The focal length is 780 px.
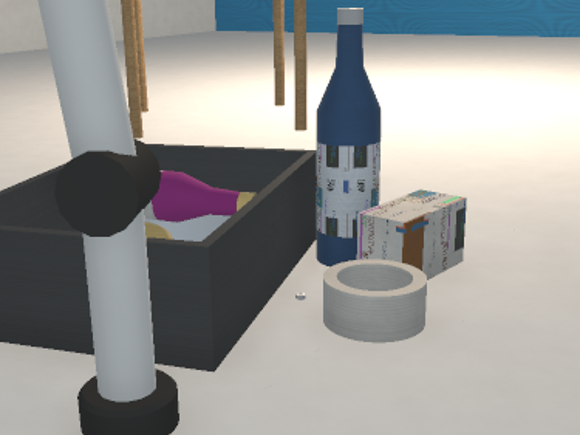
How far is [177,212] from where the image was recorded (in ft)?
2.950

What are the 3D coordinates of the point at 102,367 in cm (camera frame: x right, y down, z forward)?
(-14.2, 11.4, 57.8)

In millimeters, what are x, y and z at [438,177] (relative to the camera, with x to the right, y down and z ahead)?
(255, -69, 1375)

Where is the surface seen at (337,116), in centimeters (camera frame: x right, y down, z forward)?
(5.4, -11.4, 89.9)

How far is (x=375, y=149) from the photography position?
921 millimetres

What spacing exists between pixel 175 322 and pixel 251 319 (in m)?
0.121

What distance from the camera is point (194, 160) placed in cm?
107.2

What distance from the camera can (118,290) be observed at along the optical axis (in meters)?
0.555

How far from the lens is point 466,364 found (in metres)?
0.715

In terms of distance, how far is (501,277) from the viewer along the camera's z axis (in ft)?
3.013

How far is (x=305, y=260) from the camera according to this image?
3.208 ft

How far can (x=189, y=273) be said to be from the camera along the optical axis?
26.66 inches

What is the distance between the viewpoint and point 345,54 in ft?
2.950
